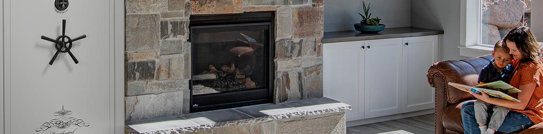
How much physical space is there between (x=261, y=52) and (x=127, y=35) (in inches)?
45.2

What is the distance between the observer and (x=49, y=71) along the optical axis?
13.3ft

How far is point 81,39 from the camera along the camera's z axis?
414cm

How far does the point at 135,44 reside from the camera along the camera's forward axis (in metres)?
4.36

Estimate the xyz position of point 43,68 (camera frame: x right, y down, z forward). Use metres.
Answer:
(-1.34, 0.01, 4.04)

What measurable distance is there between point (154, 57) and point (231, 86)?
727mm

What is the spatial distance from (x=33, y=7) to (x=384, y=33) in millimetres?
2956

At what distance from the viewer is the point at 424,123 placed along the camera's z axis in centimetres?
583

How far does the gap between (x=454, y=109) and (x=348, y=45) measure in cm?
128

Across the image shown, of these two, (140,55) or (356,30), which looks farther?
(356,30)

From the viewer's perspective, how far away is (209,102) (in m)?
4.88

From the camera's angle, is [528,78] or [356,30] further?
[356,30]

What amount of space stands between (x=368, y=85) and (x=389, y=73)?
0.75 feet

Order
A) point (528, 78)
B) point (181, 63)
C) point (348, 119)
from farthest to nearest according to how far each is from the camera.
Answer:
point (348, 119) > point (181, 63) > point (528, 78)

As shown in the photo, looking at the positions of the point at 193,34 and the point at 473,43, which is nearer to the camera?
the point at 193,34

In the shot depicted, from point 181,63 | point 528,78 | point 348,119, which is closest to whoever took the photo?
point 528,78

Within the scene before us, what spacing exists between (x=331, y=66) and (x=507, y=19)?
4.78ft

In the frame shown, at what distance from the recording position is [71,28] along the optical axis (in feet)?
13.4

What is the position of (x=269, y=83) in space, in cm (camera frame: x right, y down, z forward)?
(-2, 12, 512)

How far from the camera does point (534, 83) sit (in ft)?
12.8

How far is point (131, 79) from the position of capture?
440cm

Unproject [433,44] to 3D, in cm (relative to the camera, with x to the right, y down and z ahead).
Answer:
(141, -19, 605)

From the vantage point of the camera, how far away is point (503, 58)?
13.3 ft
